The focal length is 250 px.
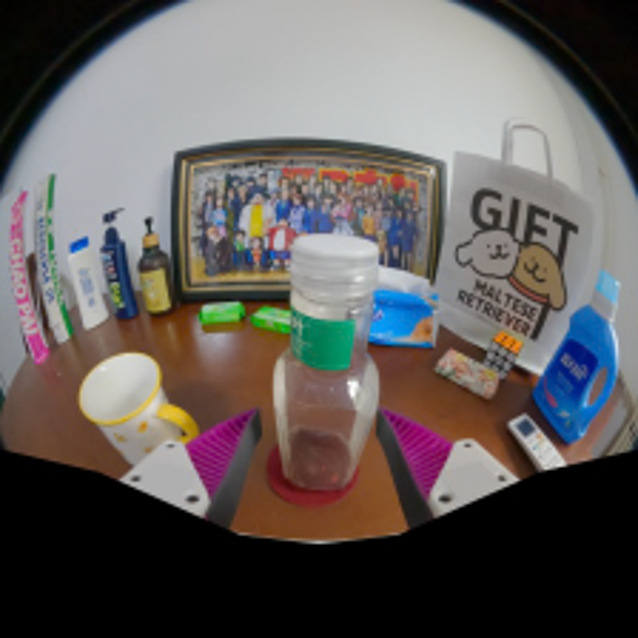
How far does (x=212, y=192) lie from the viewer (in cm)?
43.6

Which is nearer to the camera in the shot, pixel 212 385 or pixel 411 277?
pixel 212 385

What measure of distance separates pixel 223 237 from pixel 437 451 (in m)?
0.506

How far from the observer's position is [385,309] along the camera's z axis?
1.262 ft

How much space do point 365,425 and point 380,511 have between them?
0.115 m

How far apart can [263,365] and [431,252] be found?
43.7 centimetres

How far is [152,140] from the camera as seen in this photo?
375 millimetres

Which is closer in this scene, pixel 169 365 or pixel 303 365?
pixel 303 365

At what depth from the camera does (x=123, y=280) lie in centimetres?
38.3

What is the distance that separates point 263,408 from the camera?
0.898ft

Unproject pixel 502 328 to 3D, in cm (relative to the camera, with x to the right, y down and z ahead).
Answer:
(32.3, 2.0, 35.3)

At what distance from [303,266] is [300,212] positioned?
41.3 centimetres

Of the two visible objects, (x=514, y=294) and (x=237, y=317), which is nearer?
(x=514, y=294)

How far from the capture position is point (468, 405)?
278mm

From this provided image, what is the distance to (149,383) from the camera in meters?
0.204

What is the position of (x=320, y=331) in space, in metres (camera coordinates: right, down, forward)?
(0.000, 0.006, 0.114)

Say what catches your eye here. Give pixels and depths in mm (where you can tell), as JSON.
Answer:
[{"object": "red round coaster", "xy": [280, 482], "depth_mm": 189}, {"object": "blue packet", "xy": [403, 309], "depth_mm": 384}, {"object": "brown wooden table", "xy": [172, 357], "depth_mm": 335}, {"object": "white gift bag", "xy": [522, 269], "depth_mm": 300}, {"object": "blue bottle", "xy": [585, 371]}, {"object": "clear plastic bottle", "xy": [323, 365]}]

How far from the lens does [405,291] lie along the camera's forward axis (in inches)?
14.97
